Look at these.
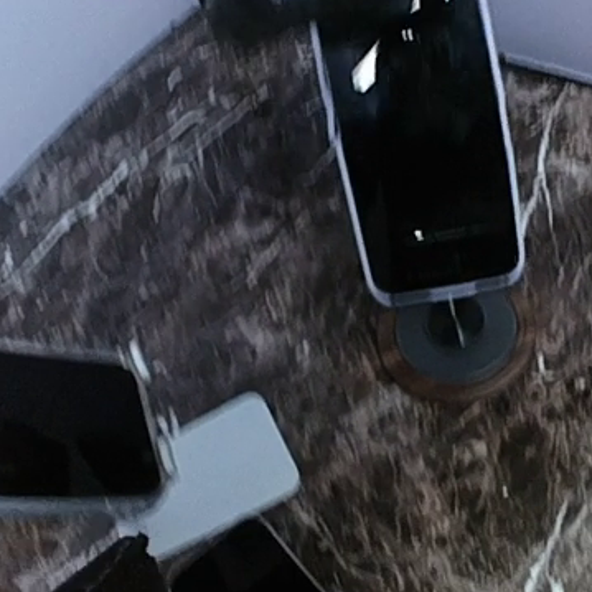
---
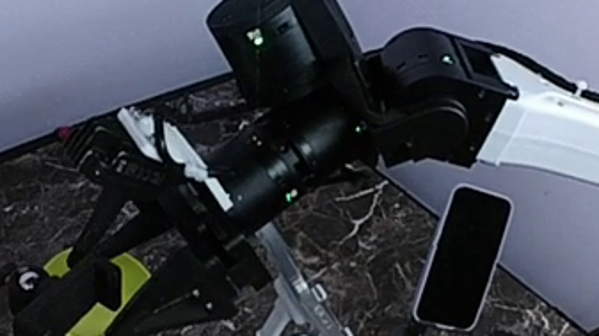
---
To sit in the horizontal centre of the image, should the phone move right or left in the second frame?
left

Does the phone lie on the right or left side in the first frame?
right

